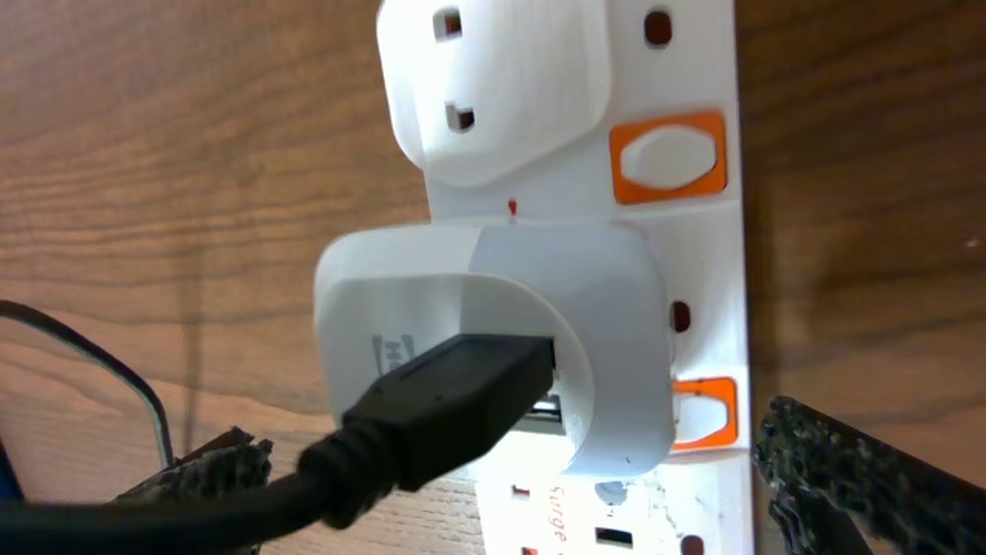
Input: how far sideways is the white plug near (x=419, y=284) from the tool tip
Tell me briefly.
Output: Measured left/right from the fingertips, the white plug near (x=419, y=284) sits 1.1 centimeters left.
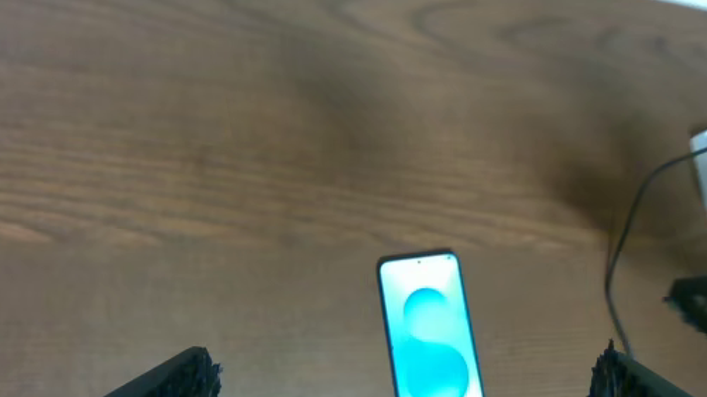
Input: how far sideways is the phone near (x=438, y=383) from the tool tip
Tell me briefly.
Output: Measured left/right from the fingertips, the phone near (x=438, y=383) sits 2.5 centimeters right.
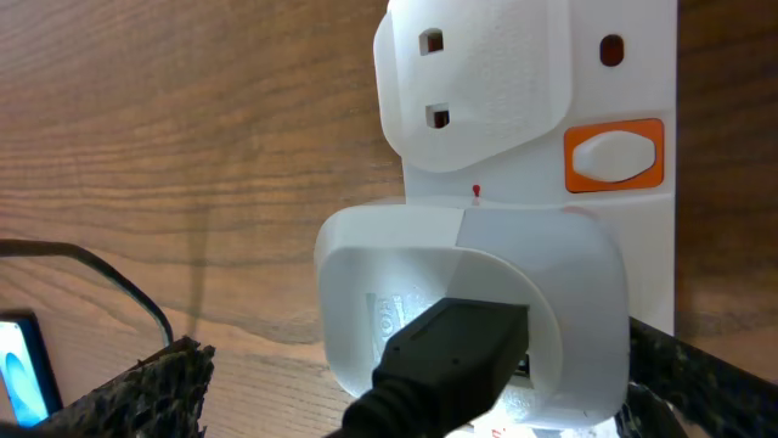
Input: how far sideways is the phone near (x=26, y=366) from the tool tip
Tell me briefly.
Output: Measured left/right from the fingertips, the phone near (x=26, y=366) sits 28.0 centimeters left.
